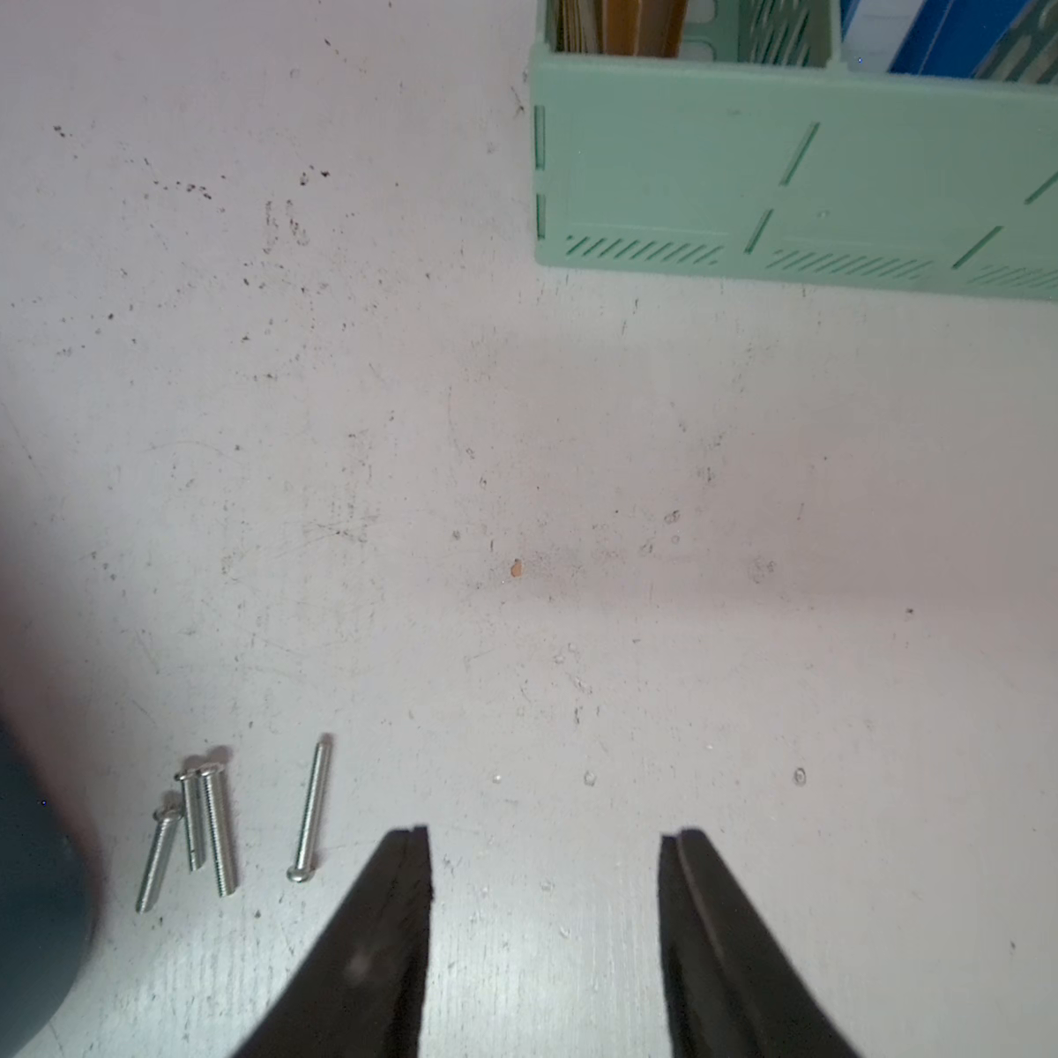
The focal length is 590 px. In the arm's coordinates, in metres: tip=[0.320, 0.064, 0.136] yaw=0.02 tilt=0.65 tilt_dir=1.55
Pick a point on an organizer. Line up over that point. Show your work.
Organizer: pixel (1053, 182)
Spot straight below the gripper: (551, 740)
Error right in the picture ≈ 0.157 m
Error up in the picture ≈ 0.168 m
Picture right, in the arm's axes = (cos(yaw), sin(yaw)) = (cos(0.02), sin(0.02)) = (1.000, 0.020)
Picture up, in the arm's axes = (-sin(yaw), cos(yaw)) = (-0.020, 1.000)
Move = error right · picture right + error up · picture up = 0.157 · (1.000, 0.020) + 0.168 · (-0.020, 1.000) = (0.154, 0.171) m
Target = tip + move = (0.320, 0.064) + (0.154, 0.171) = (0.474, 0.235) m
Distance to move = √(0.154² + 0.171²) = 0.230 m
Lined up already (within 0.02 m)? 0.230 ≥ 0.02, so no
